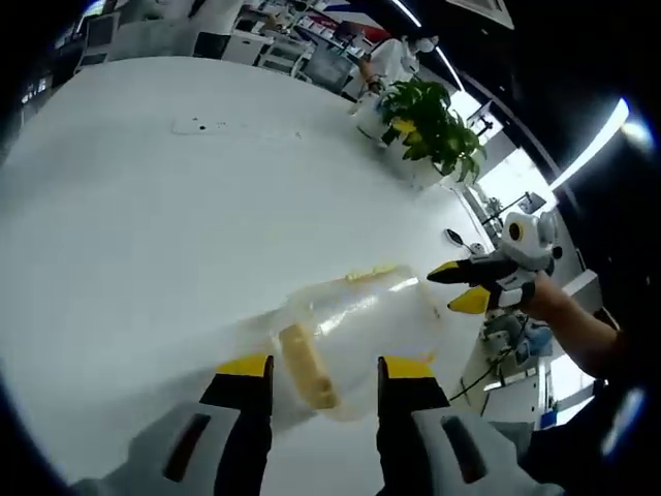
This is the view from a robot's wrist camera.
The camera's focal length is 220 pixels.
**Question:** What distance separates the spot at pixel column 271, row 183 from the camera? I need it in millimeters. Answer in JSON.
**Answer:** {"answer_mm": 297}

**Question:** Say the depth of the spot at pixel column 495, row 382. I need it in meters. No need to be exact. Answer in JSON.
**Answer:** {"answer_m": 2.16}

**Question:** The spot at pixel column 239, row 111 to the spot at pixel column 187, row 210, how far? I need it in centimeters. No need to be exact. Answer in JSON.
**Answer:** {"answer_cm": 29}

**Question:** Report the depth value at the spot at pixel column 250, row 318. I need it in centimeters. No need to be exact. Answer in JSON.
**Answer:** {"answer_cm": 19}

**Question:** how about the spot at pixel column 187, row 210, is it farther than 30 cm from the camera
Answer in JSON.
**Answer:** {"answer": false}

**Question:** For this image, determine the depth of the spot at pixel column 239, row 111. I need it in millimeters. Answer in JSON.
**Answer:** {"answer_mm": 354}

